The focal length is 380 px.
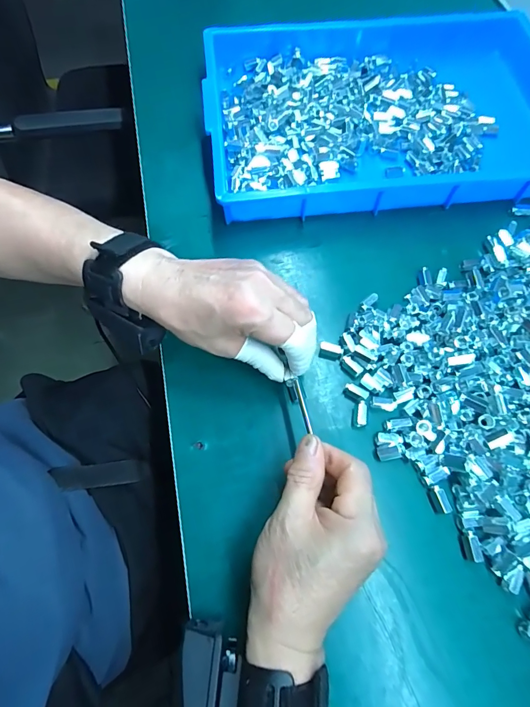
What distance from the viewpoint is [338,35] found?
0.500 metres

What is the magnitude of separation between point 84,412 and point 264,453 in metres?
0.219

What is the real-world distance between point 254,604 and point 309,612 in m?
0.035

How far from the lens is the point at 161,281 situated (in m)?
0.277

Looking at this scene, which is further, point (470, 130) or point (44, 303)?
point (44, 303)

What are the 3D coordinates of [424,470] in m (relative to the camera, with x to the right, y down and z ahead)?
(0.131, 0.096, 0.311)

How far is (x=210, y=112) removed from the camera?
1.362 ft

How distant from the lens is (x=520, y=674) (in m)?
0.264

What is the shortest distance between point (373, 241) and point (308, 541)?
0.310 meters

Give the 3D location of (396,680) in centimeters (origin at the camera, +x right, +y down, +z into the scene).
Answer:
(9.2, 22.7, 26.3)

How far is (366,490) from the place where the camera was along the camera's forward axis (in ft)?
0.826

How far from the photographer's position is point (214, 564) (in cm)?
28.9

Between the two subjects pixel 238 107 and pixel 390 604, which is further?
pixel 238 107

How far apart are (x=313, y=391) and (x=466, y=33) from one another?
52.3cm

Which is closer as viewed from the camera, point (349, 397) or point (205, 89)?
point (349, 397)

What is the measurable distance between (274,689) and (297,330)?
0.701 ft

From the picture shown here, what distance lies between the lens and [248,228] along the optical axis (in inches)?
16.48

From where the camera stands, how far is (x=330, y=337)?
36.3 centimetres

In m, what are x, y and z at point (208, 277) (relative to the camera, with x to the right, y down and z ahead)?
(-0.041, -0.055, 0.273)

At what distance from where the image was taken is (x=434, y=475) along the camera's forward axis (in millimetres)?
308

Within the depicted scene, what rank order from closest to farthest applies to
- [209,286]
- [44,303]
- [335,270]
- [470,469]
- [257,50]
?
[209,286] → [470,469] → [335,270] → [257,50] → [44,303]

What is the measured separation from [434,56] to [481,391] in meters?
0.478

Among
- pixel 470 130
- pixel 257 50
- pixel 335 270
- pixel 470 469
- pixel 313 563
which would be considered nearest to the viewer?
pixel 313 563
